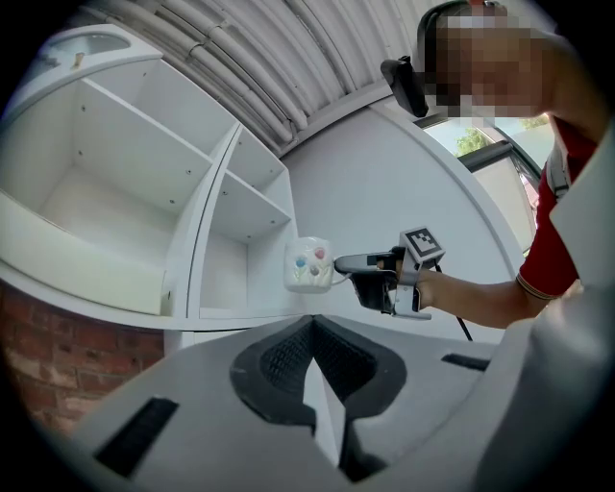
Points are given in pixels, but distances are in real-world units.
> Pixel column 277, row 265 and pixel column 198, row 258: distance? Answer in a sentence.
Pixel column 277, row 265 and pixel column 198, row 258 are 29.0 centimeters apart.
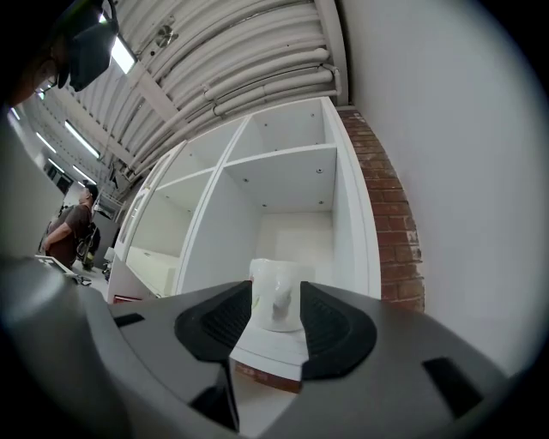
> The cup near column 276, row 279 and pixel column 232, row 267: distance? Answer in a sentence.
The cup near column 276, row 279 and pixel column 232, row 267 are 21.5 centimeters apart.
